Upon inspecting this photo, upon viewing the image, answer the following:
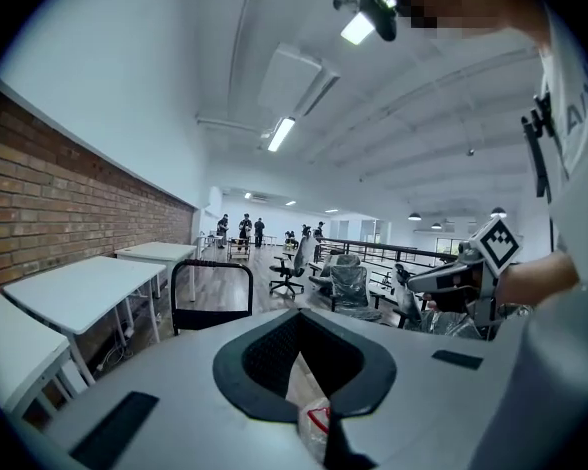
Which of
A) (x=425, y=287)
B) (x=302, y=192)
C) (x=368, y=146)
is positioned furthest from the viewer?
(x=302, y=192)

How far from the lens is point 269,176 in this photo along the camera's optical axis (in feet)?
13.063

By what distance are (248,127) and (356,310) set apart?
3215 mm

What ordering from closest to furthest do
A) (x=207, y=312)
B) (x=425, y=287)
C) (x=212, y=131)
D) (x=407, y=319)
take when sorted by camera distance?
(x=425, y=287) → (x=207, y=312) → (x=407, y=319) → (x=212, y=131)

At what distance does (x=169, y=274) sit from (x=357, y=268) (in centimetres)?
216.0

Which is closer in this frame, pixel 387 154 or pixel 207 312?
pixel 207 312

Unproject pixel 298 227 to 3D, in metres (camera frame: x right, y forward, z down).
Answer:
(0.143, 4.795, -0.241)

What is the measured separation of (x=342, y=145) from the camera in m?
3.451

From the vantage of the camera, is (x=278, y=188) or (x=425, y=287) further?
(x=278, y=188)

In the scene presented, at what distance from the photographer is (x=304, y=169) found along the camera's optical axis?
14.063ft

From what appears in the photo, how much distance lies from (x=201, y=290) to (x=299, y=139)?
3.851 meters

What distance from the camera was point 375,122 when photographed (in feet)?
7.479

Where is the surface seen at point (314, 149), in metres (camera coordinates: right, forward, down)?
(0.550, 3.745, -2.312)

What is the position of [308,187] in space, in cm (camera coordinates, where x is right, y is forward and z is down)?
(42.8, 434.4, -141.0)

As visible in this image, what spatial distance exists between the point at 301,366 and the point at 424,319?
1.307 m

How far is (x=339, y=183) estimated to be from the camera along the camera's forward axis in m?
4.615

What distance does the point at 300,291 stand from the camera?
264.2cm

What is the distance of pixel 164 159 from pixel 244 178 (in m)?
2.510

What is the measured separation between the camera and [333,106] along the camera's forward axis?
2.248 metres

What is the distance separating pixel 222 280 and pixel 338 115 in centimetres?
393.2

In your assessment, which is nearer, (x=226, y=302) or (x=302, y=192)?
(x=226, y=302)

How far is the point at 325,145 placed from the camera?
3.512 metres

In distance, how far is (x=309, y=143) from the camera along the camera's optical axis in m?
3.543
